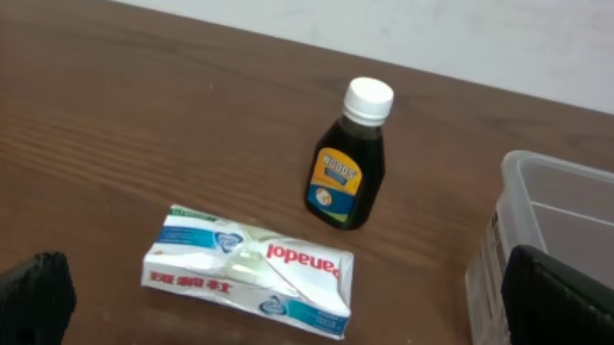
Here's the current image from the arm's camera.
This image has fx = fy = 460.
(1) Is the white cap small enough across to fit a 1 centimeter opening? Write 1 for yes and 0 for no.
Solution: 0
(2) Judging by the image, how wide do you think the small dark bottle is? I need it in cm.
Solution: Around 4.7 centimeters.
